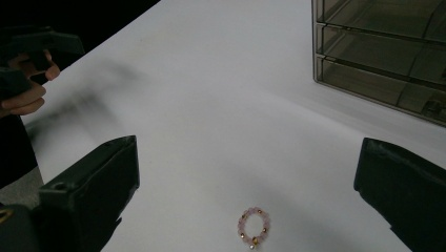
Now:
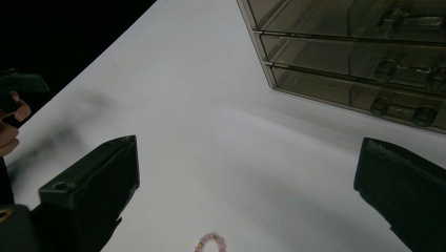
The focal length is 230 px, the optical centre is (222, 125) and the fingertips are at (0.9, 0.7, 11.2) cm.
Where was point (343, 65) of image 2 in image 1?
[402, 65]
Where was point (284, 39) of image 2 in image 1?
[341, 32]
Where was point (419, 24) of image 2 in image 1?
out of view
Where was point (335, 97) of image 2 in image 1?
[382, 96]
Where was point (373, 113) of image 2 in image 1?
[423, 116]
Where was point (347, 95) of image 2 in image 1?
[397, 95]
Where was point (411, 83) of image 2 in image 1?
out of view
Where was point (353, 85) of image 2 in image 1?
[406, 86]
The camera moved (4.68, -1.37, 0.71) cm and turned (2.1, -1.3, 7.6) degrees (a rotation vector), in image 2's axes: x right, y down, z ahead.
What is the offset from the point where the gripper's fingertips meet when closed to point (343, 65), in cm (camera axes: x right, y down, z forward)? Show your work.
Match in image 1: (402, 65)
Lens distortion: small
With the camera's turn undone = (402, 65) rotated by (-2.1, 1.3, -7.6) degrees = (399, 49)
Parallax in x = 399 - 343 = 56 px
Pixels from centre = 399 - 222 = 177 px
Depth = (focal length * move right - pixels from centre * move ahead) / parallax = (230 * 4.68 - 177 * 0.71) / 56 = (1076.4 - 125.67) / 56 = 950.73 / 56 = 17.0 cm
Right of the camera = (x - centre x) * depth / focal length = (343 - 222) * 17.0 / 230 = 8.9 cm
Down from the camera = (y - centre y) * depth / focal length = (65 - 125) * 17.0 / 230 = -4.4 cm
From the fingertips = (right, down, depth) - fingertips = (8.9, -4.4, 17.0) - (0.9, 0.7, 11.2) = (8.0, -5.1, 5.8) cm
If I closed now, would that point be between the fingertips? no
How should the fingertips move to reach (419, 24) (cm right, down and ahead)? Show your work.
Match in image 1: out of view, so can't triangulate
Depth: about 11.2 cm
Right of the camera = (x - centre x) * depth / focal length = (419 - 222) * 11.2 / 230 = 9.6 cm
Down from the camera = (y - centre y) * depth / focal length = (24 - 125) * 11.2 / 230 = -4.9 cm
From the fingertips = (right, down, depth) - fingertips = (9.6, -4.9, 11.2) - (0.9, 0.7, 11.2) = (8.7, -5.6, 0.0) cm
If I closed now, would that point be between the fingertips? no
